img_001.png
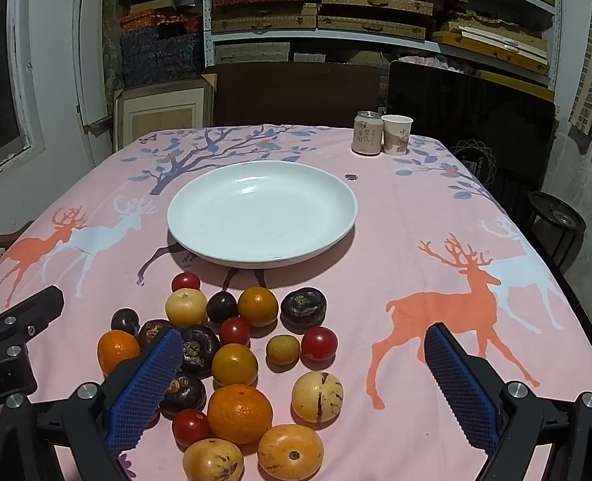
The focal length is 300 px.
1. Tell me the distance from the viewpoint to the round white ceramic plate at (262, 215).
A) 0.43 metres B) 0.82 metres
A) 0.43 metres
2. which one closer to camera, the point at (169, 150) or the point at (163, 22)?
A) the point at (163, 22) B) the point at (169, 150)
B) the point at (169, 150)
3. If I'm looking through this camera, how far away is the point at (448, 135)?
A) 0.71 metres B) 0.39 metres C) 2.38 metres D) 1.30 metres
D) 1.30 metres
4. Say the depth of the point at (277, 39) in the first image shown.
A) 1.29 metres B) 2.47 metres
A) 1.29 metres
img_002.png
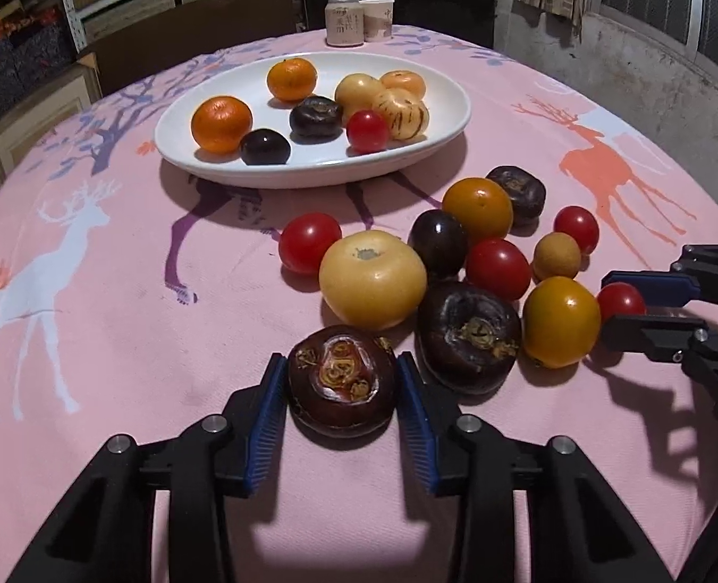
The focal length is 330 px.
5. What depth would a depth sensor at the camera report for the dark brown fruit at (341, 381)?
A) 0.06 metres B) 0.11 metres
B) 0.11 metres
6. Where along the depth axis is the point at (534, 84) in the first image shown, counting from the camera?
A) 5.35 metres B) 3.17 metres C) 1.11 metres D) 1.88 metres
C) 1.11 metres
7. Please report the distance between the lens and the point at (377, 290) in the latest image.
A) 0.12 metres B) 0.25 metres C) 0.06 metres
A) 0.12 metres
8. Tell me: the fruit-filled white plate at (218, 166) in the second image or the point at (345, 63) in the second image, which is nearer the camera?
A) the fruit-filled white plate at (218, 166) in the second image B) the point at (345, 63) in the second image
A) the fruit-filled white plate at (218, 166) in the second image
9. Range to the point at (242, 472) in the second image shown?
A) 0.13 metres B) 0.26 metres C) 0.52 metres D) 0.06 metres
D) 0.06 metres
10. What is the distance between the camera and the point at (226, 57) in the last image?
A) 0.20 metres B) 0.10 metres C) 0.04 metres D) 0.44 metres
D) 0.44 metres
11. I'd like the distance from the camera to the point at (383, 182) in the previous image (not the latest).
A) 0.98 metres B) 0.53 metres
B) 0.53 metres
